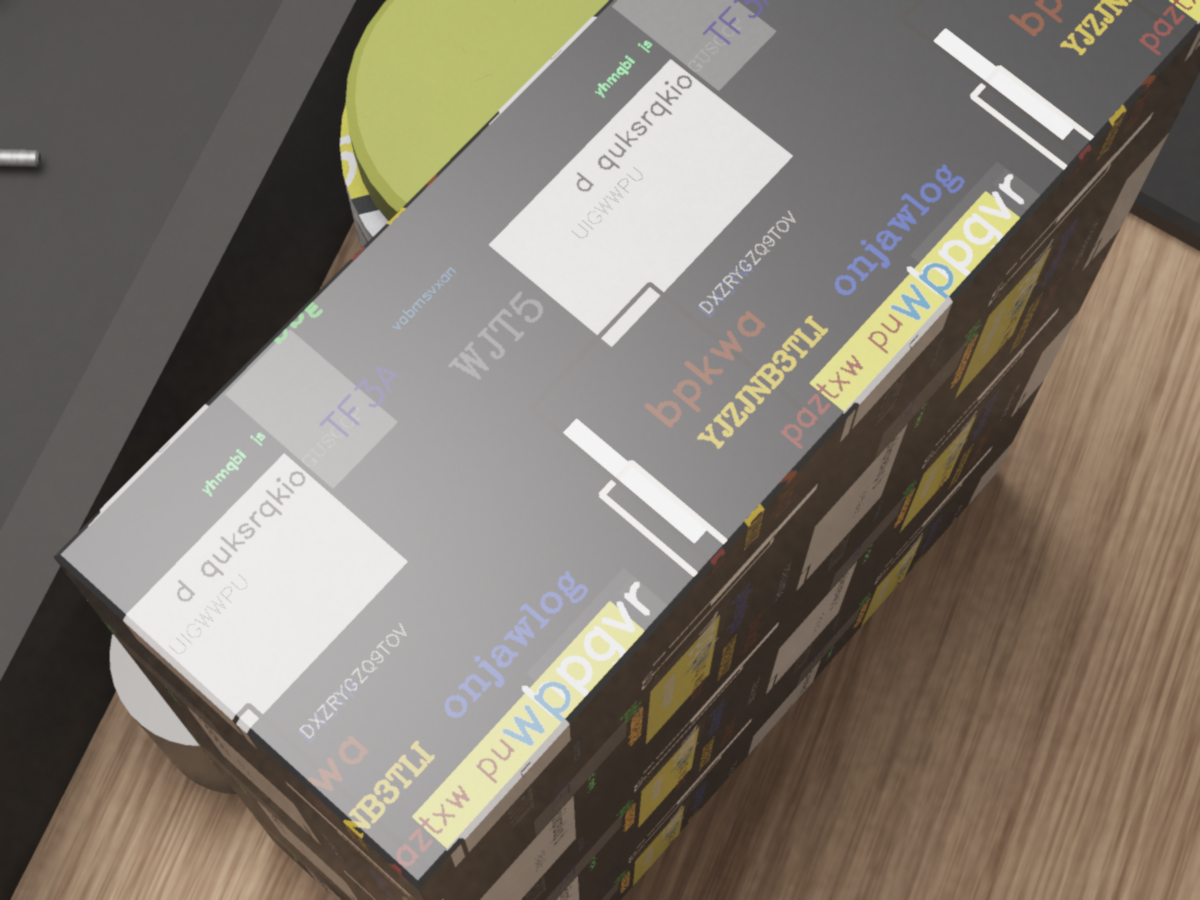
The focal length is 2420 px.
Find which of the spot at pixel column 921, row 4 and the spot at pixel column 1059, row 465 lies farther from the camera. The spot at pixel column 1059, row 465
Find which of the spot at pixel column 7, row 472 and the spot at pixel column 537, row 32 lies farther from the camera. The spot at pixel column 7, row 472
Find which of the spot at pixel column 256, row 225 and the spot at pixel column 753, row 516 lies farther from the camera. The spot at pixel column 256, row 225
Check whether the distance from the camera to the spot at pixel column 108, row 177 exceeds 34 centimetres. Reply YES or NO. YES
